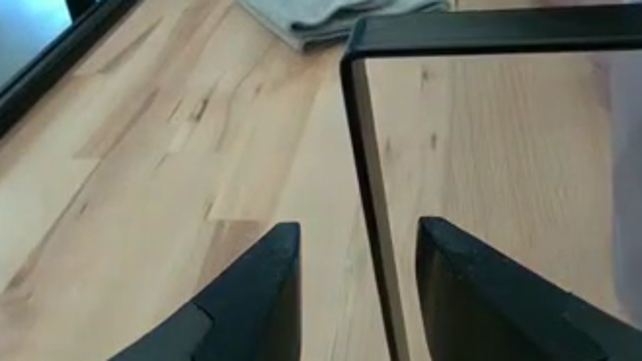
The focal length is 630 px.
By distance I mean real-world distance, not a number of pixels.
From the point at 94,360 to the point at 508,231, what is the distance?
0.204m

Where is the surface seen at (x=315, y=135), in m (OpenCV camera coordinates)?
(-0.004, -0.029, 0.403)

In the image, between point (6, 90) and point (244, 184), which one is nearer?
point (244, 184)

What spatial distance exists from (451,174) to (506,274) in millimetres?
274

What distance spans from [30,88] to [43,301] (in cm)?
23.9

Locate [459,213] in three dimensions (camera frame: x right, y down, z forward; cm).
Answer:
(7.1, 1.6, 32.9)

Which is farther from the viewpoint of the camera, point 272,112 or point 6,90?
point 6,90

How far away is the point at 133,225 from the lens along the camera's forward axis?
359mm

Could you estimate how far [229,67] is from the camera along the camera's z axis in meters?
0.496

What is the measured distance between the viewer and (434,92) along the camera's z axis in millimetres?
422

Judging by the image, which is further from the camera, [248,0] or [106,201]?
[248,0]

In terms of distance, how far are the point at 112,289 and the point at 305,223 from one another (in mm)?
105

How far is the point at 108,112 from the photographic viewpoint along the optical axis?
46.9 centimetres

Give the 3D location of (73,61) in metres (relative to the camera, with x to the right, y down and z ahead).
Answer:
(-0.221, -0.106, 0.547)

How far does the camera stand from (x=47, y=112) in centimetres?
48.2

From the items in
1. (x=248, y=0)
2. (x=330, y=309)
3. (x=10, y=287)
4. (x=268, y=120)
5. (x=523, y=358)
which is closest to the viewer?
(x=523, y=358)

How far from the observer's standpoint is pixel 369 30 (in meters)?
0.095

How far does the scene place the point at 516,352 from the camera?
0.229ft

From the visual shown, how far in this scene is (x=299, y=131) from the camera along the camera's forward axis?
409 millimetres

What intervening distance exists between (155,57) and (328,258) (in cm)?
29.8

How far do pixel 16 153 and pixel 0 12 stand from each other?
3.686m

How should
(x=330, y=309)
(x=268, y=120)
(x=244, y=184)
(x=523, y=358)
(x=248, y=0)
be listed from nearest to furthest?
(x=523, y=358) → (x=330, y=309) → (x=244, y=184) → (x=268, y=120) → (x=248, y=0)

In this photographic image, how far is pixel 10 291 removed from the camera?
1.080 ft
